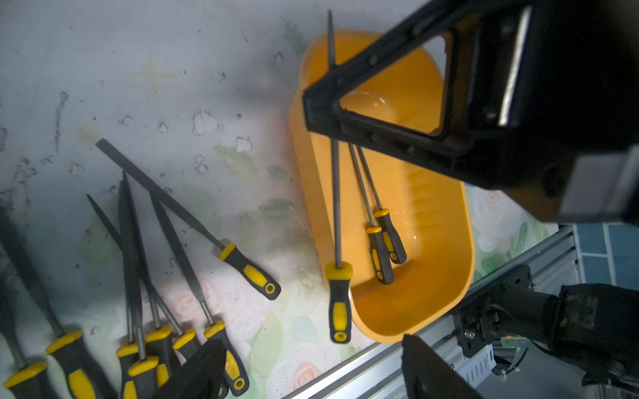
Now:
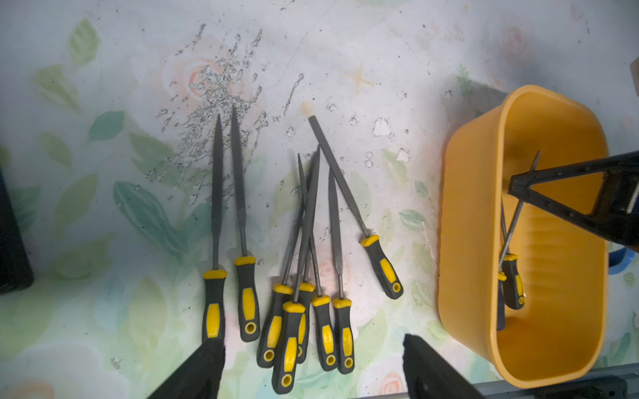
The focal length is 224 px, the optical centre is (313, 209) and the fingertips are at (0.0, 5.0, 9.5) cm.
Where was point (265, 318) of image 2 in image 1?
[120, 388]
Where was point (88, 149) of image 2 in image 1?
out of view
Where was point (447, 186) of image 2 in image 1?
[298, 161]
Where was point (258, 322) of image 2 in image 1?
[115, 394]
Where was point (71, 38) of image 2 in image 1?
out of view
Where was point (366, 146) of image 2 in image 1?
[191, 150]
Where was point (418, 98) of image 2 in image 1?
[241, 73]
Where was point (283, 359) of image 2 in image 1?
out of view
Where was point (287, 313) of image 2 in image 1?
[133, 377]
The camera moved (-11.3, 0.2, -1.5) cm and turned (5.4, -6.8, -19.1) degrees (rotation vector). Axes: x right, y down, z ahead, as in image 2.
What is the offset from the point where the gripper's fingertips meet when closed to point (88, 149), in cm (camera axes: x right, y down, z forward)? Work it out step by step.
In image 1: out of view, so can't triangulate
Estimated depth ≈ 15.1 cm
Right of the camera = (x - centre x) × depth / focal length = (88 - 313) × 15.1 / 224 = -15.2 cm
Down from the camera = (y - centre y) × depth / focal length = (149 - 209) × 15.1 / 224 = -4.0 cm
From the fingertips = (right, down, depth) - fingertips = (-15.2, -4.0, 15.1) - (0.0, 5.0, 9.5) = (-15.2, -9.0, 5.6) cm
Would the fingertips close on that exact spot? no
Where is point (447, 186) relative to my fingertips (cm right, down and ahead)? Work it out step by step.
In image 1: (298, 161)
Lens distortion: small
Without the rotation = (298, 161) rotated by (-5.4, 6.8, 19.1) degrees = (337, 184)
Shift in x = 337 - 447 = -110 px
Pixels from centre = 337 - 313 = 24 px
Depth = (focal length × move right - pixels from centre × move ahead) / shift = (224 × (-11.3) - 24 × (-1.5)) / (-110) = (-2531.2 - (-36)) / (-110) = -2495.2 / (-110) = 22.7 cm
Right of the camera = (x - centre x) × depth / focal length = (447 - 313) × 22.7 / 224 = 13.6 cm
Down from the camera = (y - centre y) × depth / focal length = (186 - 209) × 22.7 / 224 = -2.3 cm
From the fingertips = (right, down, depth) - fingertips = (13.6, -2.3, 22.7) - (0.0, 5.0, 9.5) = (13.6, -7.3, 13.2) cm
Would the fingertips close on that exact spot? no
